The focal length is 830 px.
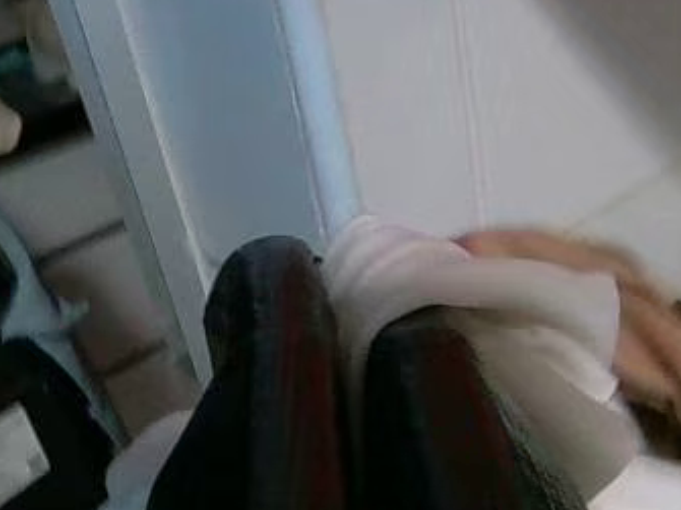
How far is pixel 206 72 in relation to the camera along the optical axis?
1.053ft

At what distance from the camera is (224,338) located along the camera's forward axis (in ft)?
0.256

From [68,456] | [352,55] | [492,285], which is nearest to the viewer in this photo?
[492,285]

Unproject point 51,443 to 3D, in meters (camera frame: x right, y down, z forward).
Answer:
(-0.180, 0.118, 0.504)

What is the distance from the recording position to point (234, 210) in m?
0.358

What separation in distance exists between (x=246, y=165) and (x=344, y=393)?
25.9 centimetres

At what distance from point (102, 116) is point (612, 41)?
0.788 feet

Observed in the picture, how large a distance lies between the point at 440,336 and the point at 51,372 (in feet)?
1.535

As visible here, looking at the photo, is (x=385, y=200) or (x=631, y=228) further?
(x=631, y=228)

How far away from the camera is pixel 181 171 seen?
15.29 inches

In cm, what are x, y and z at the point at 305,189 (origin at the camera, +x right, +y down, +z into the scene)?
(-1.3, -2.4, 29.7)

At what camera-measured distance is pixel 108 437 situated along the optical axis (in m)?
0.544

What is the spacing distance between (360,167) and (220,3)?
7.7 cm

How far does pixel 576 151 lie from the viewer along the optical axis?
14.25 inches

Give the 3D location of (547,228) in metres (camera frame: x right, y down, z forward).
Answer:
(0.089, -0.012, 0.366)

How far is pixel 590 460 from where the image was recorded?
0.092 meters

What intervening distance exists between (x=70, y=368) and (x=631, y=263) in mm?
334

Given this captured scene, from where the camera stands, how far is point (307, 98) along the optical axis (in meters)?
0.276

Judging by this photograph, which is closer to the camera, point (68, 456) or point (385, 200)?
point (385, 200)

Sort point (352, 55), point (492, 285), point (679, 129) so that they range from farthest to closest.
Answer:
point (679, 129), point (352, 55), point (492, 285)

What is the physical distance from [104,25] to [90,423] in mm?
274

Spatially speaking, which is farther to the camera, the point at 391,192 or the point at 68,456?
the point at 68,456

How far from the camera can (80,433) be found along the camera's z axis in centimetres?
51.8
